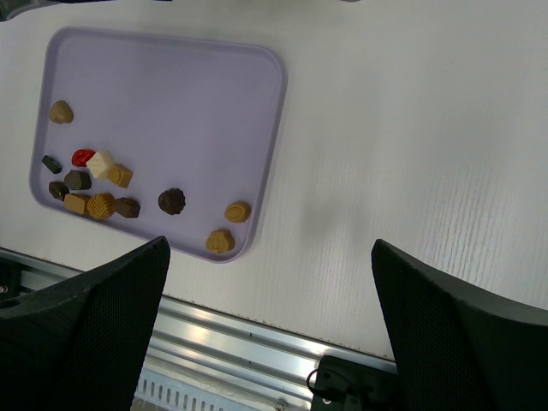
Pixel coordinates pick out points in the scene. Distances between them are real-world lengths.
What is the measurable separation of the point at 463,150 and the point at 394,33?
0.119 meters

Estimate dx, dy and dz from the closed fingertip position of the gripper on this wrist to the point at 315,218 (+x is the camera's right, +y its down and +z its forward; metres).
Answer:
(0.041, -0.005, 0.173)

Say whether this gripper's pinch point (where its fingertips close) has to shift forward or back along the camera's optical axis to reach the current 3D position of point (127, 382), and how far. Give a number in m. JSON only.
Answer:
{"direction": "back", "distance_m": 0.041}

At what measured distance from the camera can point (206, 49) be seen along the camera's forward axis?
13.78 inches

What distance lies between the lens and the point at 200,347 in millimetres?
367

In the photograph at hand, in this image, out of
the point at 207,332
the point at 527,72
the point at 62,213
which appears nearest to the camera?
the point at 527,72

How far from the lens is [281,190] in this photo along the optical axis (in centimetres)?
33.2

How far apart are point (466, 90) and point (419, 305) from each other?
0.818ft

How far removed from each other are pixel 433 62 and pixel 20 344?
32.6 cm

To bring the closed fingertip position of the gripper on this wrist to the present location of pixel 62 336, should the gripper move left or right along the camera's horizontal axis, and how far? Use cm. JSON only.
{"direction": "left", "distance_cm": 4.6}

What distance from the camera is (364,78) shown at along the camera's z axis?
304mm

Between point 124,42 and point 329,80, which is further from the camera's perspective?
point 124,42

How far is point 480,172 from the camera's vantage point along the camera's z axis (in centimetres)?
27.8

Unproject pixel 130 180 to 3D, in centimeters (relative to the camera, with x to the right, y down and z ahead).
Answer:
(-16.6, -2.8, 38.3)

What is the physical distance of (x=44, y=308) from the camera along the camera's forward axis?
72 mm

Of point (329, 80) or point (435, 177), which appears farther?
point (329, 80)

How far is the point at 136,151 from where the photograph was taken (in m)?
0.380

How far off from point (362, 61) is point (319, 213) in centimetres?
14.5

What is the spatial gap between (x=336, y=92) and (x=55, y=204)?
36.5cm

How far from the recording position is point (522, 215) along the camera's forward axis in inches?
10.64

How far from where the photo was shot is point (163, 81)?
0.367 m

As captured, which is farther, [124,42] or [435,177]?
[124,42]

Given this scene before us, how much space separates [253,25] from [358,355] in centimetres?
33.9

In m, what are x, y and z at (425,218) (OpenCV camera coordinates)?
(0.131, 0.012, 0.293)

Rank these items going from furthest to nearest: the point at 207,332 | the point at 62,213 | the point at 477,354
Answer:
the point at 62,213 → the point at 207,332 → the point at 477,354

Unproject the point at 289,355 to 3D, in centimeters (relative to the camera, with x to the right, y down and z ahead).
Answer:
(1.5, 15.1, 33.6)

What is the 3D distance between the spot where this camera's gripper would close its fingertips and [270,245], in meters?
0.190
